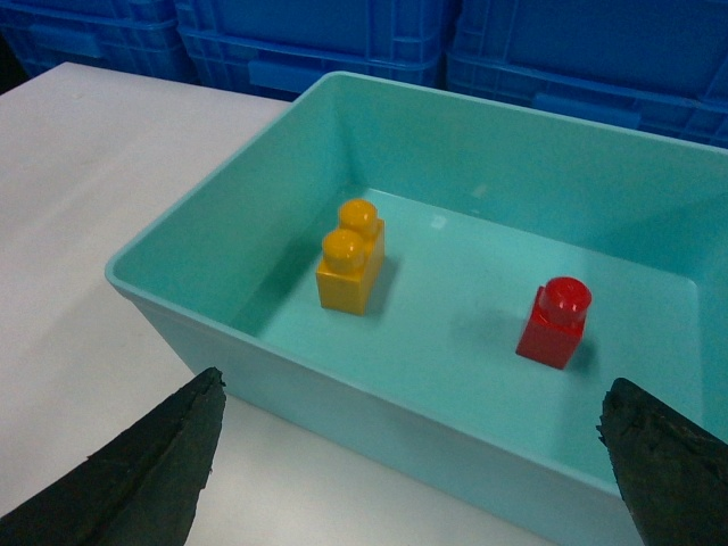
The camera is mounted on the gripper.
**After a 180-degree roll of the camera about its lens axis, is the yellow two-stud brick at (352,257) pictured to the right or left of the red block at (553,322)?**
Right

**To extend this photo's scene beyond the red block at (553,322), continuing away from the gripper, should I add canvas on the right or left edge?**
Right

